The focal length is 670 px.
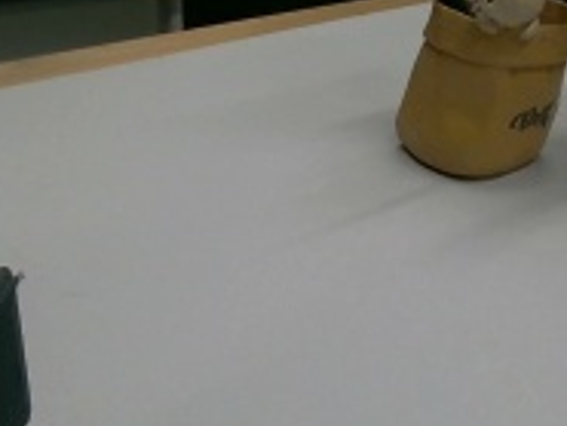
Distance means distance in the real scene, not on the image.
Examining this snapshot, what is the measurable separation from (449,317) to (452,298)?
12 mm

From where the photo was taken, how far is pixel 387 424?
20.4cm

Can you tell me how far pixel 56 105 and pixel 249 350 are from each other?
0.24 metres

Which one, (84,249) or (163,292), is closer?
(163,292)

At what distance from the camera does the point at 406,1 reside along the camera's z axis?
27.54 inches

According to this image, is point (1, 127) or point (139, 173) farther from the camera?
point (1, 127)

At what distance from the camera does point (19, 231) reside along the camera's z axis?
0.28 m

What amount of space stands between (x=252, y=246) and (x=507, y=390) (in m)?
0.12

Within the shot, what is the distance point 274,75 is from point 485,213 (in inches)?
8.01

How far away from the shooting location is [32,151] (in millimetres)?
345

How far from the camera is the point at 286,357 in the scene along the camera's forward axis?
228 mm

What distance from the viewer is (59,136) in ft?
1.19

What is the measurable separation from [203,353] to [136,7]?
5.632 feet

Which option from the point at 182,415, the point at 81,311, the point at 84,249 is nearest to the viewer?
the point at 182,415

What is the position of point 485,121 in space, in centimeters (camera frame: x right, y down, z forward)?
(9.8, -4.4, 32.5)

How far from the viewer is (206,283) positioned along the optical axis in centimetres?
26.0

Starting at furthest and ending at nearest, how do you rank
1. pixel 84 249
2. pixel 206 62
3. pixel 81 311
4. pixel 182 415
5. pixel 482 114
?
pixel 206 62 → pixel 482 114 → pixel 84 249 → pixel 81 311 → pixel 182 415

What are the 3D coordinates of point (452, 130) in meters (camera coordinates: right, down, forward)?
(0.083, -0.040, 0.332)

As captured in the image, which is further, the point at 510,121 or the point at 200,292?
the point at 510,121

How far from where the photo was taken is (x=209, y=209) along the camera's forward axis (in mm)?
308

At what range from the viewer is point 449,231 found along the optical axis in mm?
302

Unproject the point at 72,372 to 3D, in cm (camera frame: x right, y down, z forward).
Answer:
(-6.9, 5.2, 21.5)

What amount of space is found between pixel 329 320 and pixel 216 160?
0.14 metres
